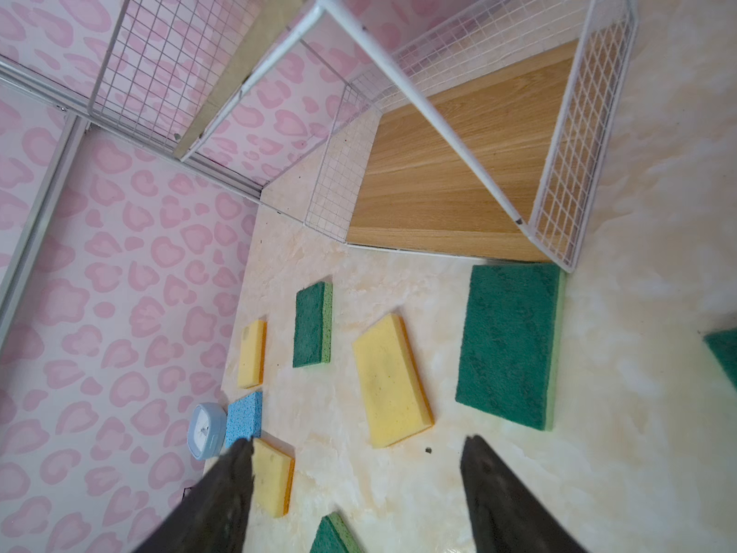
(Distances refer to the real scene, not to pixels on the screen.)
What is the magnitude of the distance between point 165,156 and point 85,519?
0.733 meters

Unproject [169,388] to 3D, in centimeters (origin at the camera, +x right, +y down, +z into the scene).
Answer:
(-47.3, 24.9, 71.2)

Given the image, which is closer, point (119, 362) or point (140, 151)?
point (119, 362)

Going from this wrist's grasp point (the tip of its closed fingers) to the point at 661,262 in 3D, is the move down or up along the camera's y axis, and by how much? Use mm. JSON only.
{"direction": "up", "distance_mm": 59}

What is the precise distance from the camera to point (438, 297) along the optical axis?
332mm

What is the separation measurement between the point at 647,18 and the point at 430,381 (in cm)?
33.6

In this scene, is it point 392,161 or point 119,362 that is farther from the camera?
point 119,362

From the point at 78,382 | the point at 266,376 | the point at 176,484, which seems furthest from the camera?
the point at 176,484

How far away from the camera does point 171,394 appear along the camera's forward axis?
0.714 meters

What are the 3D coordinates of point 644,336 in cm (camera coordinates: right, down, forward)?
(18.0, 3.6, 21.0)

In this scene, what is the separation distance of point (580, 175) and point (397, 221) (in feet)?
0.622

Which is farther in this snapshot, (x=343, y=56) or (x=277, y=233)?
(x=277, y=233)

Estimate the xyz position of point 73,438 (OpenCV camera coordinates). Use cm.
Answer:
(-59.3, 30.4, 59.2)

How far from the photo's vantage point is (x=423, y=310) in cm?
34.3

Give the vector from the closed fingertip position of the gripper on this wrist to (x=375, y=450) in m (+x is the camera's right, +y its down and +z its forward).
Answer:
(0.012, 0.129, 0.248)

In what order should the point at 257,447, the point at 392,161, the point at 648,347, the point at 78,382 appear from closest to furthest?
the point at 648,347, the point at 392,161, the point at 257,447, the point at 78,382

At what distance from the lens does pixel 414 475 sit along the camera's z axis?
0.990 feet

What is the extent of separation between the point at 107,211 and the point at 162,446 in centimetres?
51.4

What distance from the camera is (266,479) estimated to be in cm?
44.7

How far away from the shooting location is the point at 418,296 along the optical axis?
352 mm

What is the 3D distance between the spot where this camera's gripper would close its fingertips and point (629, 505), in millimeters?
209

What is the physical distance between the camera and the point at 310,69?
517 millimetres

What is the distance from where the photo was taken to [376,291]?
40.4 centimetres

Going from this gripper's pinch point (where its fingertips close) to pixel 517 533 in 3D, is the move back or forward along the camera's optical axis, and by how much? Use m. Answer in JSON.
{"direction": "back", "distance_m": 0.030}

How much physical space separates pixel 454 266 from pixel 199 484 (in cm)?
29.3

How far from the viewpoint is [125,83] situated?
58.6cm

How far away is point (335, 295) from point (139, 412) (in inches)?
22.27
